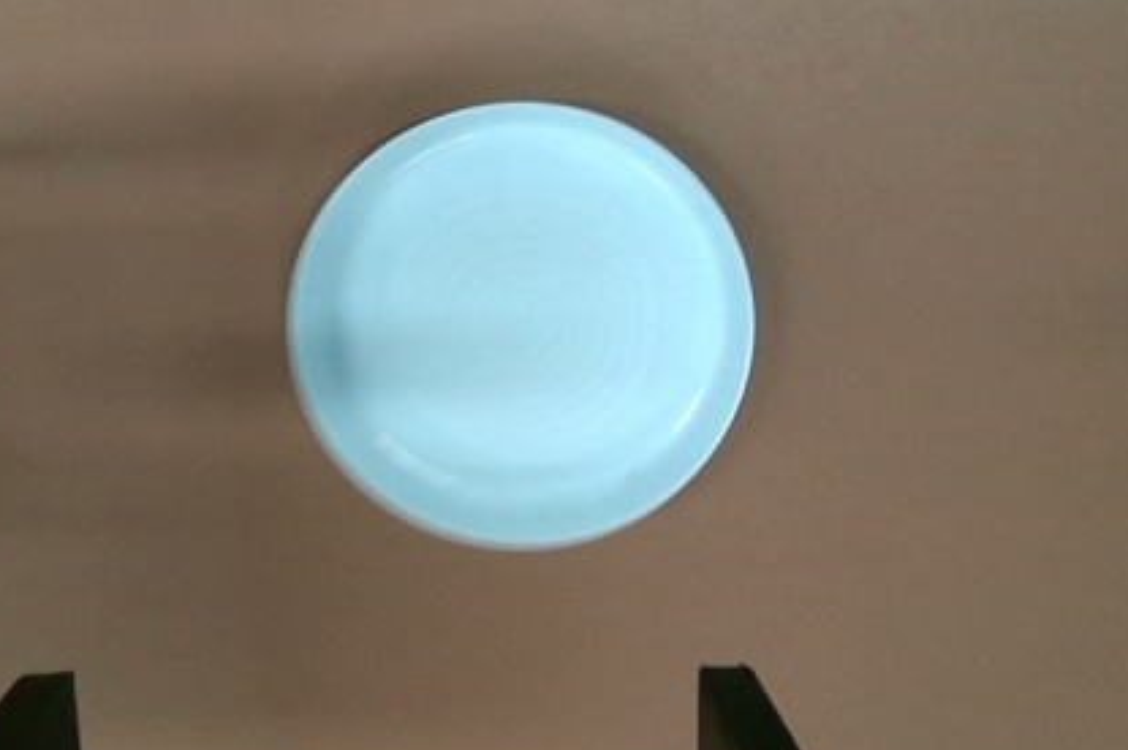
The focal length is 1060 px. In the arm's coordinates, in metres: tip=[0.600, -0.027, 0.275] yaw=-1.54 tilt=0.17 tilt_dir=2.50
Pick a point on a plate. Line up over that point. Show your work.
Plate: at (520, 294)
Going straight down, the gripper lands at: (497, 282)
Offset right in the image: about 0.009 m
Offset up in the image: about -0.005 m
Image right, in the arm's axes = (cos(yaw), sin(yaw)) = (cos(-1.54), sin(-1.54)) = (0.031, -1.000)
Image up, in the arm's axes = (-sin(yaw), cos(yaw)) = (1.000, 0.031)
Move = offset right * image right + offset up * image up = 0.009 * (0.031, -1.000) + (-0.005) * (1.000, 0.031) = (-0.005, -0.009) m
New position = tip + move = (0.600, -0.027) + (-0.005, -0.009) = (0.595, -0.036) m
Length of the move = sqrt((-0.005)^2 + (-0.009)^2) = 0.010 m
Lined up already (within 0.02 m)? 0.010 < 0.02, so yes
